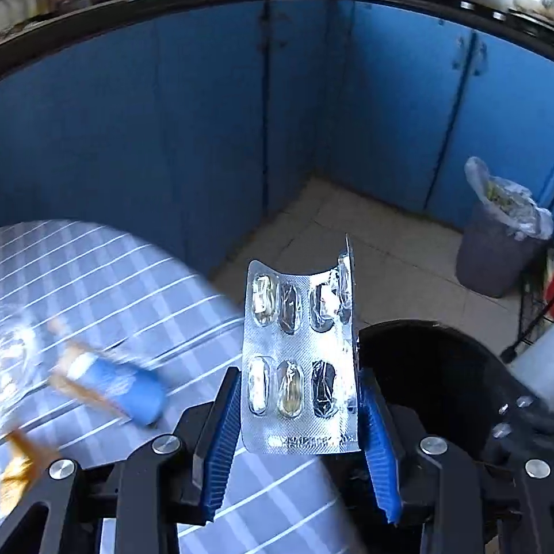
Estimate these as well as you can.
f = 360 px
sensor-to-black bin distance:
333 mm.
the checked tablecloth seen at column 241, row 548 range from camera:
148 mm.
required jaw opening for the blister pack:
38 mm.
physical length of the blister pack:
61 mm.
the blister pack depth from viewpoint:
114 mm.
